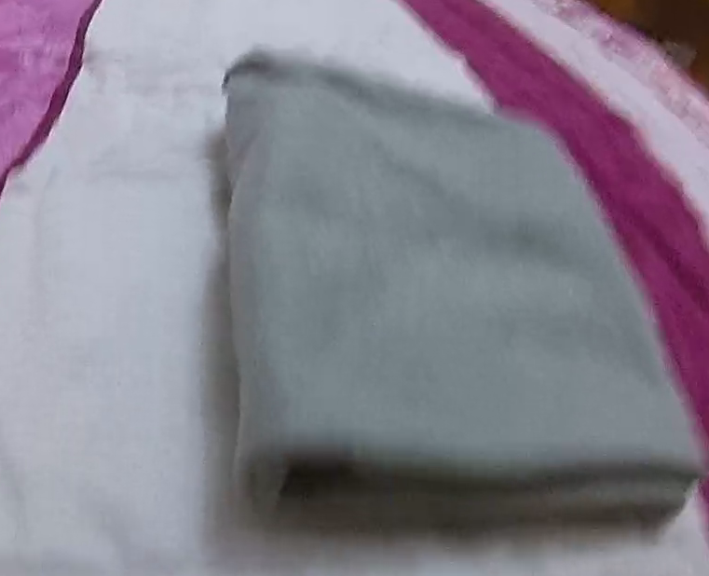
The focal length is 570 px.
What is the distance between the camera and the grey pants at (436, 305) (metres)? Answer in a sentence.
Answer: The camera depth at the grey pants at (436, 305) is 0.165 meters.
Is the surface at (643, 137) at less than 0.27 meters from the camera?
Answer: No.
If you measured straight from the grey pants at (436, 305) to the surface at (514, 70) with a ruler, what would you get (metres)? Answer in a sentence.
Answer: The distance from the grey pants at (436, 305) to the surface at (514, 70) is 0.396 meters.
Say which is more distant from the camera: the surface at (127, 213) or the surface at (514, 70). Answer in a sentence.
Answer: Of the surface at (127, 213) and the surface at (514, 70), the one farther from the camera is the surface at (514, 70).
